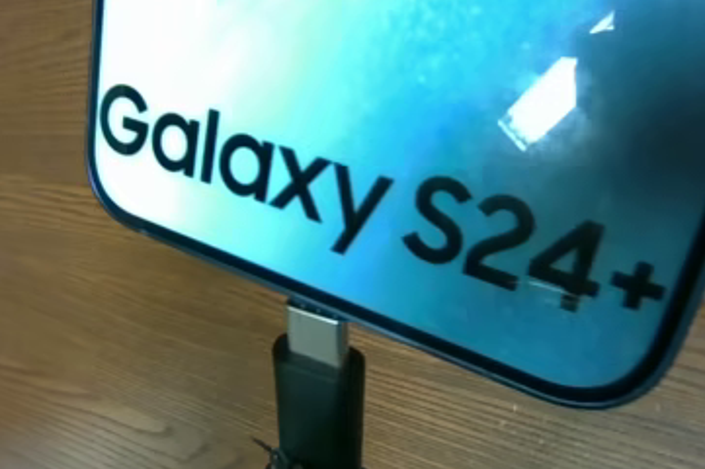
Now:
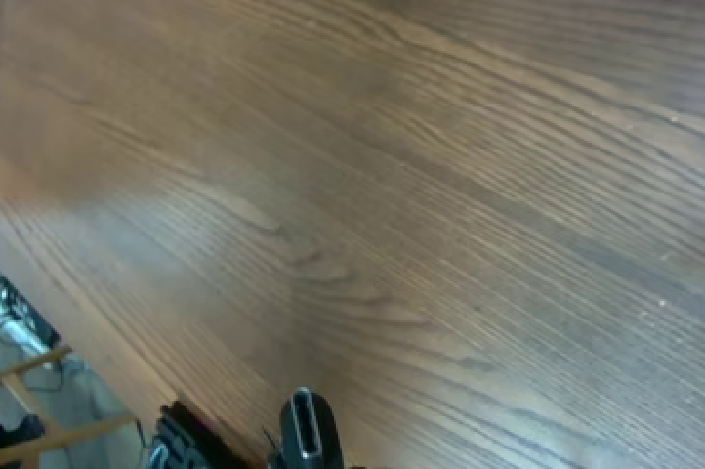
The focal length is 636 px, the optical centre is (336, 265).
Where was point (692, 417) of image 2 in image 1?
out of view
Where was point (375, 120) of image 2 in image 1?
[229, 301]
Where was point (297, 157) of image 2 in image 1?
[169, 353]
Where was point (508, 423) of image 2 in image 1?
out of view
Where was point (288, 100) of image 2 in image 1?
[151, 302]
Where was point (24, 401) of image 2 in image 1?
out of view
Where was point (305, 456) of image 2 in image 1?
on the gripper
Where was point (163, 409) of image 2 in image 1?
out of view
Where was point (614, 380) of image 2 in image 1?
out of view
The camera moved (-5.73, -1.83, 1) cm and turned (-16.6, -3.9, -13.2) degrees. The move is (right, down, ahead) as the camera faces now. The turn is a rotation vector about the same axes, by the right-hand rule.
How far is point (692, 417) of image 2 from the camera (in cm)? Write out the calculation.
Match in image 1: out of view, so can't triangulate
Estimated depth ≈ 30.7 cm
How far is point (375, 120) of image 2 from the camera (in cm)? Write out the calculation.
Match in image 1: (229, 301)
Lens distortion: small
Without the rotation = (229, 301) rotated by (16.6, 3.9, 13.2) degrees = (286, 95)
Parallax in x = 286 - 375 = -89 px
Pixels from centre = 286 - 336 = -50 px
Depth = (focal length * move right - pixels from centre * move ahead) / parallax = (636 * (-5.73) - (-50) * 1) / (-89) = (-3644.28 - (-50)) / (-89) = -3594.28 / (-89) = 40.4 cm
